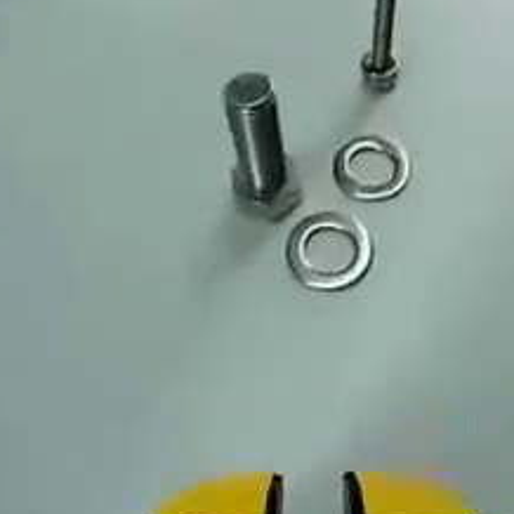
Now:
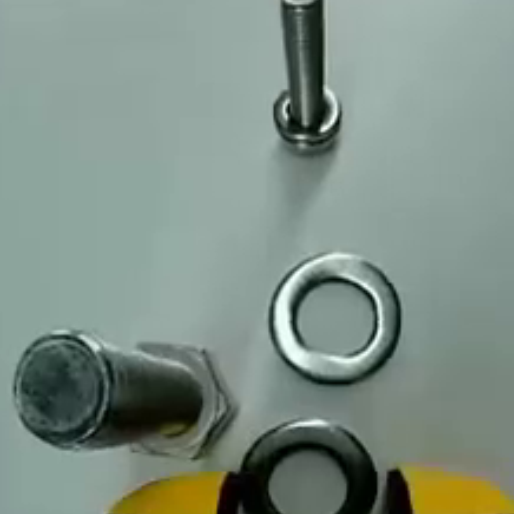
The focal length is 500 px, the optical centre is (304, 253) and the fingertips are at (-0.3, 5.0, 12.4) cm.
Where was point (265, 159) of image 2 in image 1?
[351, 88]
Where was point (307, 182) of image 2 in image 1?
[371, 104]
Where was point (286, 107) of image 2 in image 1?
[369, 60]
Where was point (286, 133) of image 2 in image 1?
[367, 72]
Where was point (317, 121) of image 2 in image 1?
[383, 67]
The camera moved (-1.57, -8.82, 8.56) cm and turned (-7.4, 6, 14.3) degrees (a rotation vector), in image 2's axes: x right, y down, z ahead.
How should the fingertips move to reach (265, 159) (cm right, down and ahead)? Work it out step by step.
In image 1: (351, 88)
Lens distortion: small
Without the rotation = (351, 88) rotated by (7.4, -6, -14.3) degrees = (247, 13)
Disparity in y = 13 - 159 = -146 px
Pixels from centre = 13 - 253 = -240 px
Depth = (focal length * move down - pixels from centre * move ahead) / disparity = (500 * (-8.82) - (-240) * 8.56) / (-146) = (-4410 - (-2054.4)) / (-146) = -2355.6 / (-146) = 16.1 cm
Right of the camera = (x - centre x) * depth / focal length = (265 - 304) * 16.1 / 500 = -1.3 cm
Down from the camera = (y - centre y) * depth / focal length = (159 - 253) * 16.1 / 500 = -3.0 cm
Offset = (right, down, depth) - fingertips = (-1.3, -3.0, 16.1) - (-0.3, 5.0, 12.4) = (-1.0, -8.0, 3.7) cm
Between the fingers? no
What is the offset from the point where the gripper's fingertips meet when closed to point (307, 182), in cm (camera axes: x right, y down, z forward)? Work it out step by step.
In image 1: (371, 104)
Lens distortion: small
Without the rotation = (371, 104) rotated by (7.4, -6, -14.3) degrees = (272, 26)
Disparity in y = 26 - 182 = -156 px
Pixels from centre = 26 - 253 = -227 px
Depth = (focal length * move down - pixels from centre * move ahead) / disparity = (500 * (-8.82) - (-227) * 8.56) / (-156) = (-4410 - (-1943.12)) / (-156) = -2466.88 / (-156) = 15.8 cm
Right of the camera = (x - centre x) * depth / focal length = (307 - 304) * 15.8 / 500 = 0.1 cm
Down from the camera = (y - centre y) * depth / focal length = (182 - 253) * 15.8 / 500 = -2.2 cm
Offset = (right, down, depth) - fingertips = (0.1, -2.2, 15.8) - (-0.3, 5.0, 12.4) = (0.4, -7.2, 3.4) cm
Between the fingers? no
